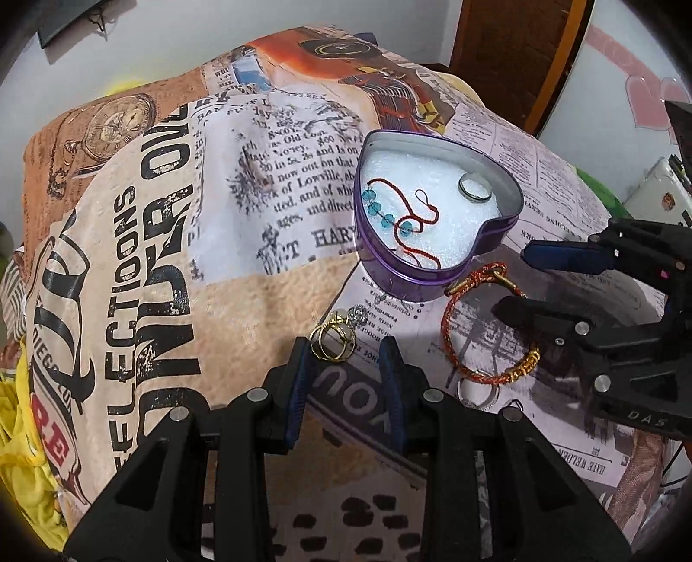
Is the distance from the camera to the spot at (416, 480) smaller than the distance from the camera to the spot at (276, 166)? True or false?

True

Would you say the spot at (208, 415) or the spot at (322, 283) is farther from the camera?

The spot at (322, 283)

how far apart the spot at (322, 283) and the spot at (416, 480)
(in cm)

10.5 cm

